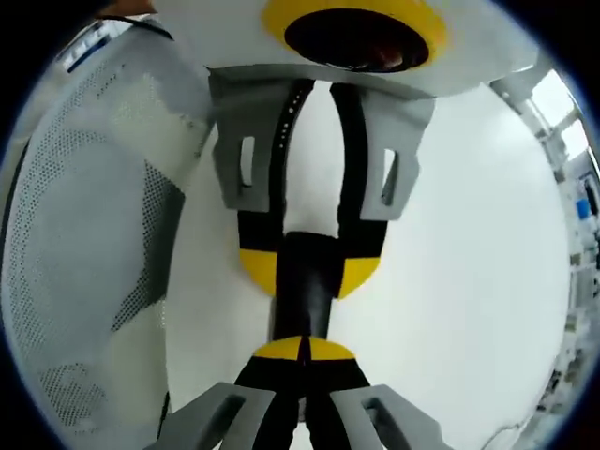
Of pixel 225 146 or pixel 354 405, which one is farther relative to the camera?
pixel 225 146

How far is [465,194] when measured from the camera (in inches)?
6.43

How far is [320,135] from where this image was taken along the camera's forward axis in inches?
6.53

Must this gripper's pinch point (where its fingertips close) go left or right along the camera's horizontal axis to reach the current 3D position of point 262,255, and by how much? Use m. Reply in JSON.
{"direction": "left", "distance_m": 0.032}

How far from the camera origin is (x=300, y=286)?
0.125 m

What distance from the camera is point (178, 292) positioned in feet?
0.439

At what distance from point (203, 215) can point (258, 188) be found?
8.6 centimetres

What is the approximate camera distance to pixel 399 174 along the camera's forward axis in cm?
7.7

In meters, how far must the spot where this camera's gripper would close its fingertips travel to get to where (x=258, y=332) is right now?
0.045

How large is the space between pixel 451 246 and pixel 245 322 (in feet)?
0.639

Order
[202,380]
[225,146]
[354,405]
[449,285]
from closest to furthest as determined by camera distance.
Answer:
1. [354,405]
2. [225,146]
3. [202,380]
4. [449,285]

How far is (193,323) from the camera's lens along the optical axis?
0.426ft

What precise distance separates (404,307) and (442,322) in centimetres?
5.0

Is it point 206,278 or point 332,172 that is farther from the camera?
point 332,172

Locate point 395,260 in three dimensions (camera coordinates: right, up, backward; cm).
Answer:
(7.5, -1.6, -14.7)

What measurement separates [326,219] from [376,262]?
58 mm

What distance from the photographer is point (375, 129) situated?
0.065 m

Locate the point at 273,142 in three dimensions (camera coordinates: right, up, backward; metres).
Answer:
(-0.011, 0.039, -0.073)

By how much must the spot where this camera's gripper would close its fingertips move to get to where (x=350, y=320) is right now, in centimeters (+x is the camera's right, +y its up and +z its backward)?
(2.5, -0.5, -1.0)

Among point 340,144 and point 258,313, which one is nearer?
point 258,313

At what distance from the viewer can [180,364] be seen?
0.122 meters

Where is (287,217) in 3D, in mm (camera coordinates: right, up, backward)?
(-11, 17, -150)

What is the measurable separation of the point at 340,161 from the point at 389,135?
98 mm

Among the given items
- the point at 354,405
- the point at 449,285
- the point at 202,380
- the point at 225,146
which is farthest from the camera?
the point at 449,285

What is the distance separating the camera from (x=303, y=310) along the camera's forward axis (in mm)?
121

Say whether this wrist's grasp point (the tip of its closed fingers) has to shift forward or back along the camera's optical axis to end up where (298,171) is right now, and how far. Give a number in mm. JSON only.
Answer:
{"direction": "forward", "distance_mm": 30}
